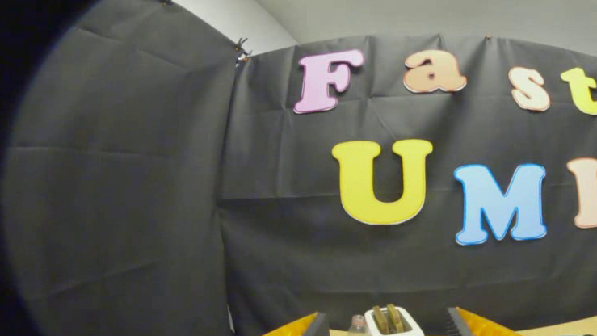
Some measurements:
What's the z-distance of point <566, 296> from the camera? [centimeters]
Depth: 42.0 centimeters.
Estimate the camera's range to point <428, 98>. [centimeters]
It's roughly 80.0 centimeters from the lens.
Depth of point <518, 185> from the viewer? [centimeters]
Its depth is about 60.8 centimeters.
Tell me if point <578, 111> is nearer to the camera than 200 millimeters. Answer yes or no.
no
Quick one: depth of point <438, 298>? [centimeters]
It's 65.6 centimeters away.
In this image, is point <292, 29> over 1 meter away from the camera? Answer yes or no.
yes
